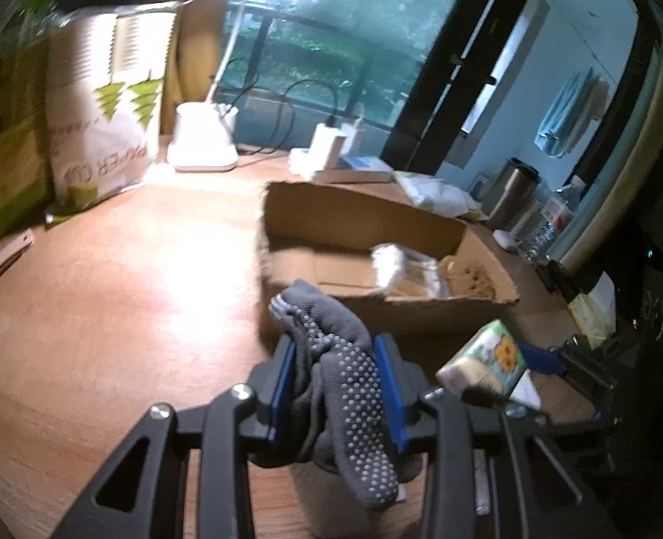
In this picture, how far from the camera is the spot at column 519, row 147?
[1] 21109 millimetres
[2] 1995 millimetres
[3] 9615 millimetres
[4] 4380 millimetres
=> 2
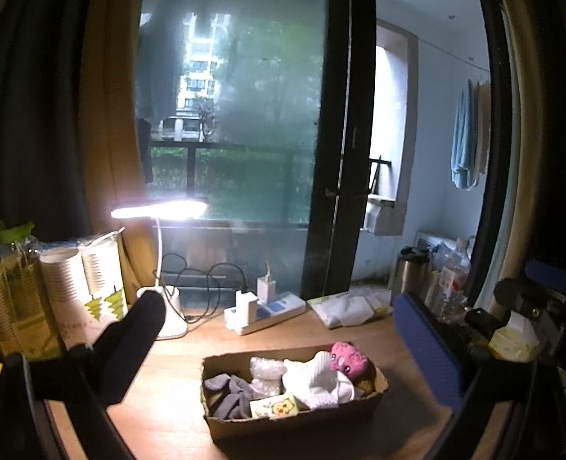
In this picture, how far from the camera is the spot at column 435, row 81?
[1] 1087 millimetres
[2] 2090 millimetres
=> 2
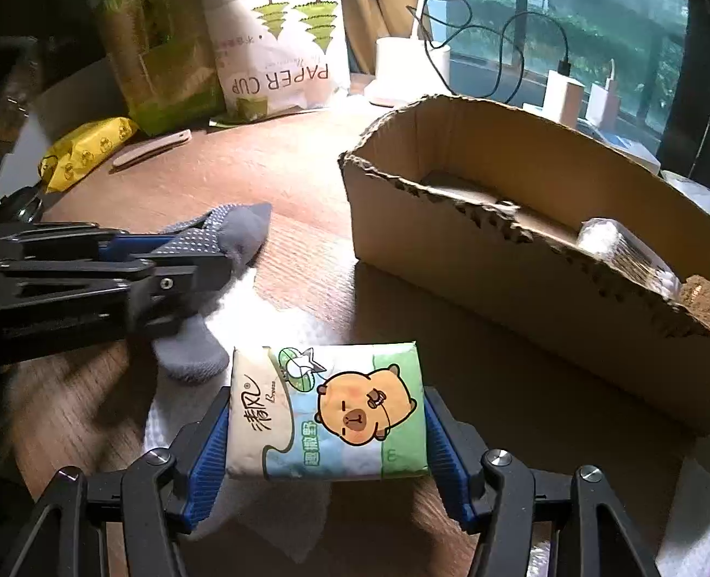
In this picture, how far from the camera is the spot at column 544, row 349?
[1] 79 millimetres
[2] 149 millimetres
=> 2
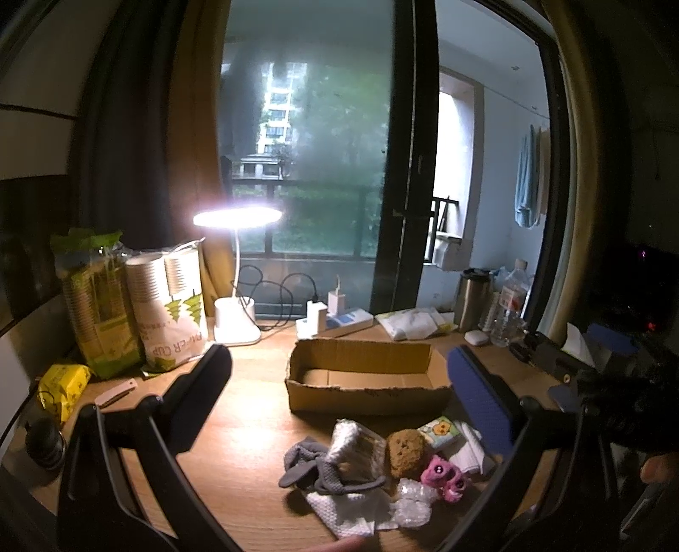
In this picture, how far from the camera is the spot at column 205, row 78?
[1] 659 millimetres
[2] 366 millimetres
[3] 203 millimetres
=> 2
